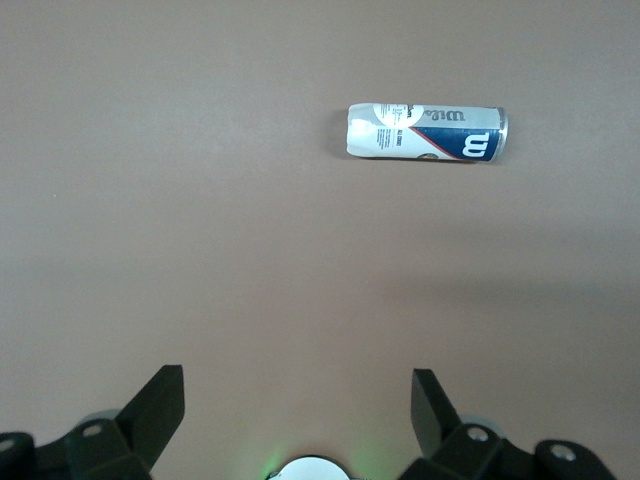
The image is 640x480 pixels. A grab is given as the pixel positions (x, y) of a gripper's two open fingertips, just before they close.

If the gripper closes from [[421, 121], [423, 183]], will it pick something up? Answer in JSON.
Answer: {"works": false, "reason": "finger_hits_object"}

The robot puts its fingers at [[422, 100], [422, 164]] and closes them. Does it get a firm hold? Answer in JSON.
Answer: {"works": true}

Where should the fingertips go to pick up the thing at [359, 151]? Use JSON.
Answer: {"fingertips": [[420, 164], [425, 100]]}

